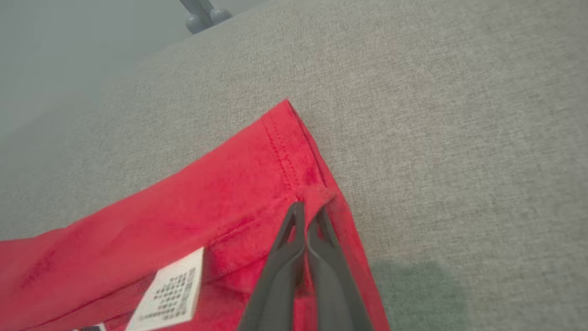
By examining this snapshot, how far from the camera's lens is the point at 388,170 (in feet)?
0.413

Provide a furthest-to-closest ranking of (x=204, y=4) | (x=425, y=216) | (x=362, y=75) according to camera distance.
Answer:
(x=204, y=4), (x=362, y=75), (x=425, y=216)

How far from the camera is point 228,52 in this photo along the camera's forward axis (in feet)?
0.740

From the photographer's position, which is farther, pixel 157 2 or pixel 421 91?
pixel 157 2

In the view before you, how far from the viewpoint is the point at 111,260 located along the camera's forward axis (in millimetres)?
139

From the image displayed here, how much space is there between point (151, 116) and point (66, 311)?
14.8 centimetres

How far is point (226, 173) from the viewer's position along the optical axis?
0.461 feet

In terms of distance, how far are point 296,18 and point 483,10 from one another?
0.130 metres

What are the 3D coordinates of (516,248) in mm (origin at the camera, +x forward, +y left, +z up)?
(96, -88, -33)

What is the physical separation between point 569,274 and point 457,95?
0.091 meters

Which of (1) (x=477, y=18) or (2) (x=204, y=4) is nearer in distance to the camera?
(1) (x=477, y=18)

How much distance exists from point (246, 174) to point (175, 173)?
57 mm

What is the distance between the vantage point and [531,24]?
0.137 m

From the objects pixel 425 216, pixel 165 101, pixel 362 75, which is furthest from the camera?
pixel 165 101

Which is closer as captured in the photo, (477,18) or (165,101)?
(477,18)

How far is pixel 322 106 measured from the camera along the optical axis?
15.9cm

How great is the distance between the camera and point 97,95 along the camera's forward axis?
286mm

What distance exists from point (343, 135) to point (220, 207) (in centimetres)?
7.7

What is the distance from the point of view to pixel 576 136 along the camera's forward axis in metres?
0.106

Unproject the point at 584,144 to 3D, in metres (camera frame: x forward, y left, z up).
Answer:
(0.103, -0.125, 0.009)

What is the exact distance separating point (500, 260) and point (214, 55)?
0.800 ft

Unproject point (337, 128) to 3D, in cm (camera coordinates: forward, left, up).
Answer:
(14.7, -2.5, 2.1)

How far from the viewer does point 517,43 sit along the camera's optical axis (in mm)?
135
